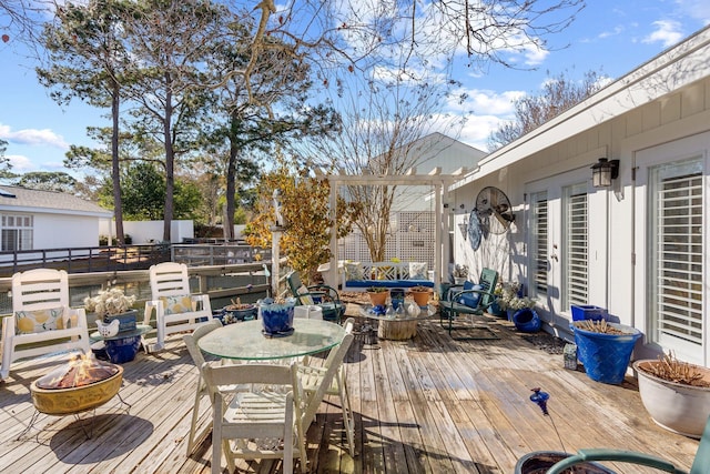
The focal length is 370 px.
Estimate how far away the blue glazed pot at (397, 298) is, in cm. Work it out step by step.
Edge pixels: (396, 288), (396, 310)
Physical size ≈ 28.9 cm
Apparent size = 310 − 288 = 22 px
Depth = focal length × physical size / apparent size = 370 × 28.9 / 22 = 486.0 cm
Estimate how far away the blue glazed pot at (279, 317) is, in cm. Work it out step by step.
Edge pixels: (271, 299), (271, 336)
Physical size ≈ 25.7 cm
Apparent size = 336 − 299 = 37 px
Depth = focal length × physical size / apparent size = 370 × 25.7 / 37 = 257.0 cm
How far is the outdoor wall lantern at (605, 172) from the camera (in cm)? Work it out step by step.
Edge pixels: (605, 157), (605, 187)
Physical size ≈ 31.5 cm
Apparent size = 187 − 157 = 30 px
Depth = focal length × physical size / apparent size = 370 × 31.5 / 30 = 388.5 cm
